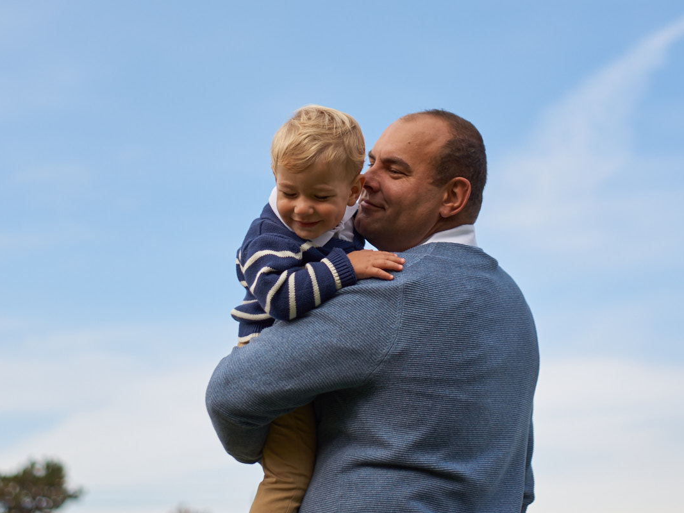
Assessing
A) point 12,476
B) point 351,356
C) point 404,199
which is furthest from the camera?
point 12,476

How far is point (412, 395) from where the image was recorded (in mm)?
2642

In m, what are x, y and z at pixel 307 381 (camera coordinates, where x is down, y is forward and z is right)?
(0.41, 2.58, -0.11)

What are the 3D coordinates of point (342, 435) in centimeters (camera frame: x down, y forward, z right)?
(62, 274, 0)

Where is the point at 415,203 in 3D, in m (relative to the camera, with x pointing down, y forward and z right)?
(-0.21, 3.19, 0.29)

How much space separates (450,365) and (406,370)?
17 cm

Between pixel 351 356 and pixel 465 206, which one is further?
pixel 465 206

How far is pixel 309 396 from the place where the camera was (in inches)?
104

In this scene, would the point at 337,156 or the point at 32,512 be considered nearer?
the point at 337,156

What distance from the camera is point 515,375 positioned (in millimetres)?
2950

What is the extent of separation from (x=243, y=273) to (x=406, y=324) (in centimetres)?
68

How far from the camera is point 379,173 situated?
3258mm

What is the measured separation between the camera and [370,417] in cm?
265

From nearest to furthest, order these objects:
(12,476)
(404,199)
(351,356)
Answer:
(351,356)
(404,199)
(12,476)

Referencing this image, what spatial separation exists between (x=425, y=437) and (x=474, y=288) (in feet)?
1.83

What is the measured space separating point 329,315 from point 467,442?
0.66 metres

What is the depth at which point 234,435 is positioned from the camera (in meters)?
2.80

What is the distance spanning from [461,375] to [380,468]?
16.5 inches

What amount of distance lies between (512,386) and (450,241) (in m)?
0.59

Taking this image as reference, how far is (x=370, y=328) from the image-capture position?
8.48ft

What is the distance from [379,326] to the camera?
8.51 ft

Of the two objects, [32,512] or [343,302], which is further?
[32,512]

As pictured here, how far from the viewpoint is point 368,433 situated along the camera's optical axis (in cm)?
265
